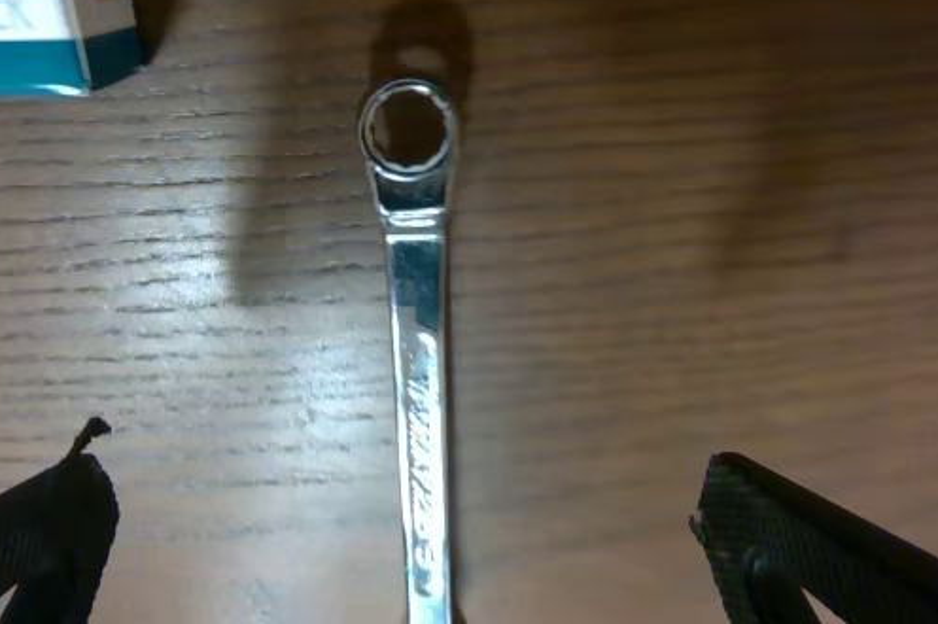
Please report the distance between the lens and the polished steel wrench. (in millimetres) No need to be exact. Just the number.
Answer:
95
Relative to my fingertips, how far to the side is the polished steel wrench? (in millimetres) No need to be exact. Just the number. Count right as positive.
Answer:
2
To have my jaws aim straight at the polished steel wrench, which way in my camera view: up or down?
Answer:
up
